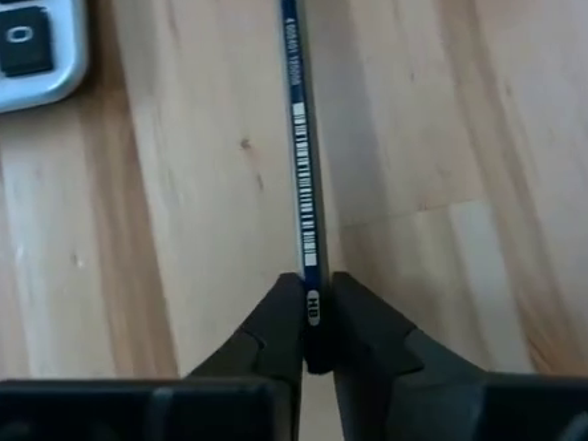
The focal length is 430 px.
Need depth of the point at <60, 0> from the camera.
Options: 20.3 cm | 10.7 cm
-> 10.7 cm
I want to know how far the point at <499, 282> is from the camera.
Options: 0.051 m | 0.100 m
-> 0.100 m
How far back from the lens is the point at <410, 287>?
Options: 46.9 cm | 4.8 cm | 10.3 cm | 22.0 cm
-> 10.3 cm
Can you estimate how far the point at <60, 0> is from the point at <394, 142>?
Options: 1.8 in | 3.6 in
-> 3.6 in
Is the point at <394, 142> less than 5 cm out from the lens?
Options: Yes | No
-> No
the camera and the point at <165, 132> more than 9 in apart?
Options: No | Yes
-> No
